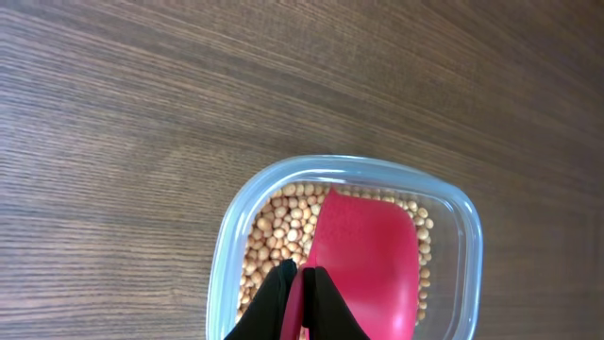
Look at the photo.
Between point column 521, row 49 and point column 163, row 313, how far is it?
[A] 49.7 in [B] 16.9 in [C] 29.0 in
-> B
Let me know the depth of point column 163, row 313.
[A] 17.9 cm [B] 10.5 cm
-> A
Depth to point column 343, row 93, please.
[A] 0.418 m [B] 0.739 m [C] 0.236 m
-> C
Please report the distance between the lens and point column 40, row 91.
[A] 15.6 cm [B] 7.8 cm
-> A
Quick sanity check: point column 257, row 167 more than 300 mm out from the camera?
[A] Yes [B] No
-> B
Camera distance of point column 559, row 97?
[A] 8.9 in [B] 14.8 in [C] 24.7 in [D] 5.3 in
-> B
